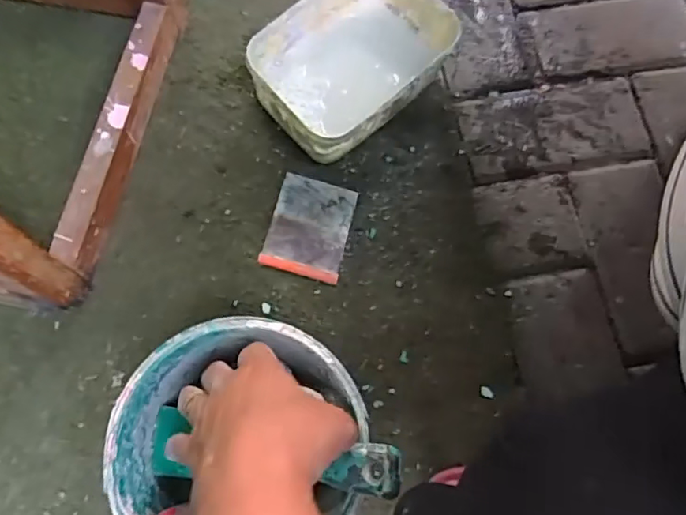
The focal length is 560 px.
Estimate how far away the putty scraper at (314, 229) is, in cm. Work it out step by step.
Endpoints: (322, 181), (296, 275)
Actual size ≈ 10.0 cm
Apparent size = √((322 − 296)² + (275 − 181)²) = 98 px
Distance = focal length × actual size ÷ apparent size = 560 × 10.0 ÷ 98 = 57.1 cm
